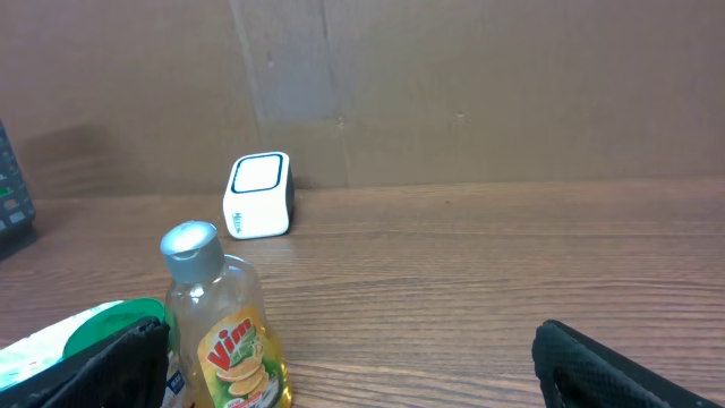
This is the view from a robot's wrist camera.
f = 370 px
<question>Robot: what's my move to the bottle at (x=222, y=338) in my own frame, on all axes?
A) right 8.3 cm, then up 9.5 cm, then forward 9.4 cm B) left 8.3 cm, then up 9.5 cm, then forward 9.4 cm C) left 8.3 cm, then down 9.5 cm, then forward 9.4 cm D) right 8.3 cm, then down 9.5 cm, then forward 9.4 cm</question>
<answer>C</answer>
